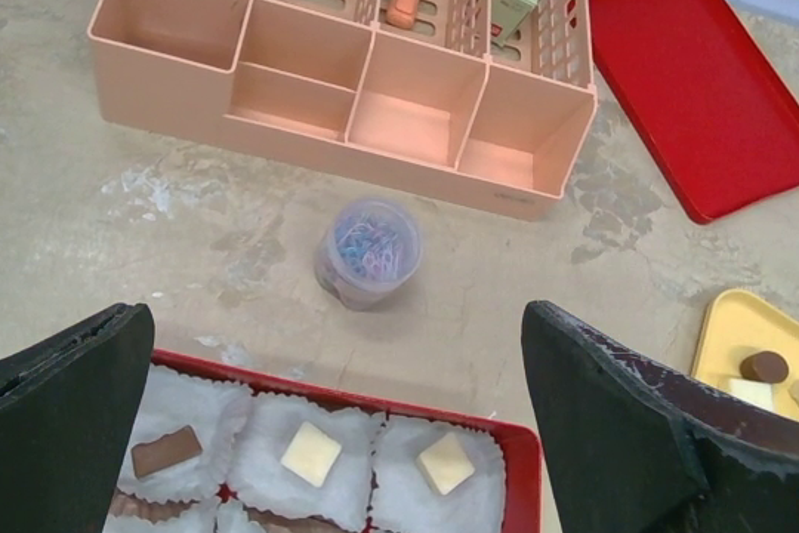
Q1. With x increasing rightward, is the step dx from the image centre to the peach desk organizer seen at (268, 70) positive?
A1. No.

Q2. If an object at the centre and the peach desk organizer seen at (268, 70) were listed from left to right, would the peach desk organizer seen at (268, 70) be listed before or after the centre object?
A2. Before.

